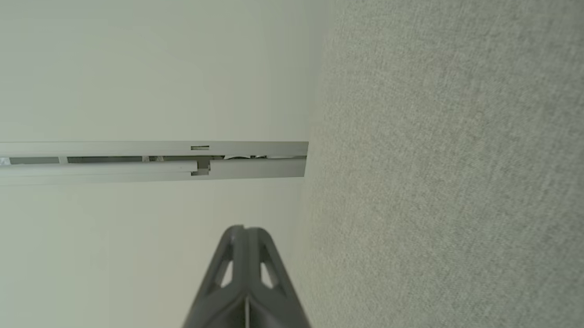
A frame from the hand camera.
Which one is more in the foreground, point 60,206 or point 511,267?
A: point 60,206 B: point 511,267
B: point 511,267
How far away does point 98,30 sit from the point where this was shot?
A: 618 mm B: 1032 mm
A: 618 mm
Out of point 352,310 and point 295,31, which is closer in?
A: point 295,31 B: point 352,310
B: point 352,310
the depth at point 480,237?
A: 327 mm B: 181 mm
B: 181 mm
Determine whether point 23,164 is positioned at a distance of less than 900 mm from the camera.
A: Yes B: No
A: Yes
